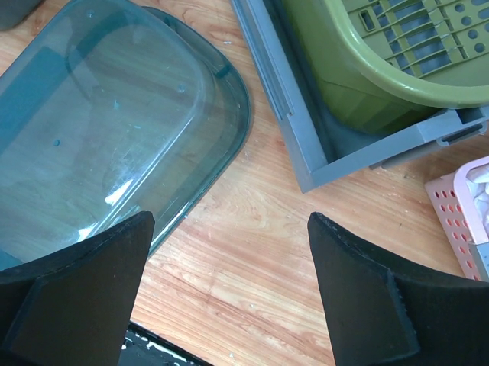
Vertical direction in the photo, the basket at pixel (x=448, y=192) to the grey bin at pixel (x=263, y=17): up.
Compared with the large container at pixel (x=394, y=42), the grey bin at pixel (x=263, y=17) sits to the left in the photo.
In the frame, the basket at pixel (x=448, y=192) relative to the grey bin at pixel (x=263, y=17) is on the right.
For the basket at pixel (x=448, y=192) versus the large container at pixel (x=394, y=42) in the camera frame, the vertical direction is down.
